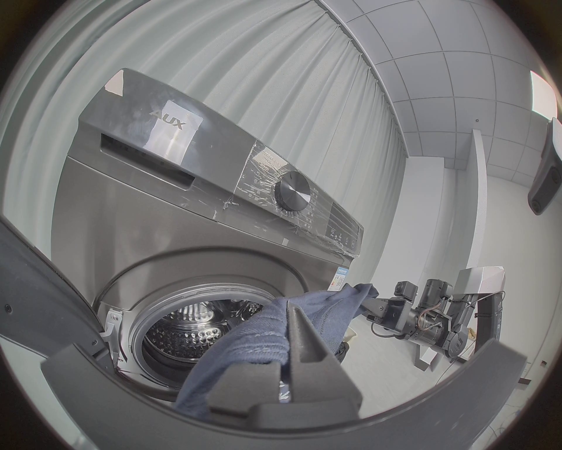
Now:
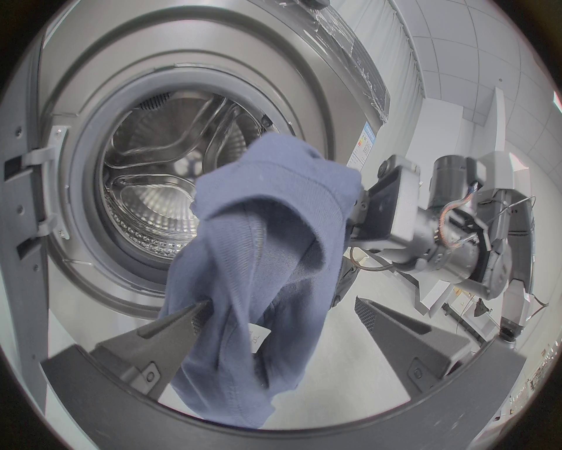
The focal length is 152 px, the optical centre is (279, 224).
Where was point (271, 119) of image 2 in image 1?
[262, 304]
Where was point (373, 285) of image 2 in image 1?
[370, 352]
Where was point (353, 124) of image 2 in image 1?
[325, 276]
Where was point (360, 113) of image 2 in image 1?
[332, 266]
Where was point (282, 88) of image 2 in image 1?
[269, 282]
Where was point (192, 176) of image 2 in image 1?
hidden
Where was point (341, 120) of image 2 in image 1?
[315, 280]
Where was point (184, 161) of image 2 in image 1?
hidden
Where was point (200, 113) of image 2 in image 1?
hidden
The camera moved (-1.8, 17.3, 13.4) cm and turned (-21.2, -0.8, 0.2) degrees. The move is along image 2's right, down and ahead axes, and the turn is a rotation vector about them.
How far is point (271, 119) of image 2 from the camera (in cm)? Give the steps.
Same point in image 1: (262, 304)
Lens distortion: too large to triangulate
Depth ≈ 16.2 cm
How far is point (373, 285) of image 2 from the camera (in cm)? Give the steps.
Same point in image 1: (370, 352)
Lens distortion: too large to triangulate
Depth ≈ 126.0 cm
